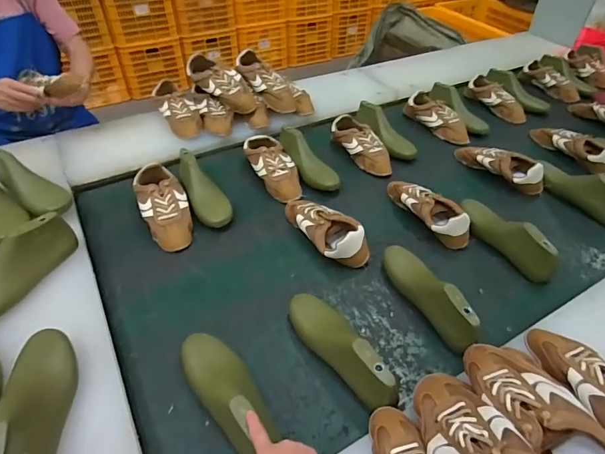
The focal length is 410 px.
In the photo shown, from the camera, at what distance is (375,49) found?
6.789 feet

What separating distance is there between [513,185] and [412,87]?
21.63 inches

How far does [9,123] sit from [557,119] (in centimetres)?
183.6

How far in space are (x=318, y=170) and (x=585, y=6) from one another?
4.949 feet

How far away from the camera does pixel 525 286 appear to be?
82.9cm

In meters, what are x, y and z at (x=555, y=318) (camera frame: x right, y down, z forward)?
(0.475, 0.172, 0.742)

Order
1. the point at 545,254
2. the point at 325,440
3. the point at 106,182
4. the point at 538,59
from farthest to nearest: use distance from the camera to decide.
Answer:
1. the point at 538,59
2. the point at 106,182
3. the point at 545,254
4. the point at 325,440

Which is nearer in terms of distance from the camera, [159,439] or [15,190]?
[159,439]

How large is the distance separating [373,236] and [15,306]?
0.701 metres

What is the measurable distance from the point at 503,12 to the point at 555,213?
6.182 ft

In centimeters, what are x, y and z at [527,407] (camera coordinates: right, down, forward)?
(28.0, 22.5, 49.5)

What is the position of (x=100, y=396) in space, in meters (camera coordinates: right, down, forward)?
(-0.300, 0.253, 0.629)

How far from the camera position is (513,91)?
1414 mm

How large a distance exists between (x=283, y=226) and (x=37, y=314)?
49.1 centimetres

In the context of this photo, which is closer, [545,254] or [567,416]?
[567,416]

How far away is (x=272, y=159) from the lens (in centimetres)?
105.9

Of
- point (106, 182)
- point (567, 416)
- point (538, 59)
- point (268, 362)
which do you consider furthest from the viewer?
point (538, 59)

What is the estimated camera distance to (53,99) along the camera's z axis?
1.101 m

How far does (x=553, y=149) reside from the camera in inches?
46.85

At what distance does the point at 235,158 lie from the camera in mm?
1152

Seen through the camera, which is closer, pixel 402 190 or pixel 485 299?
pixel 485 299

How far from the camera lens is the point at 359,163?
1117mm

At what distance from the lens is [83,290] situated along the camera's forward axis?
771 millimetres
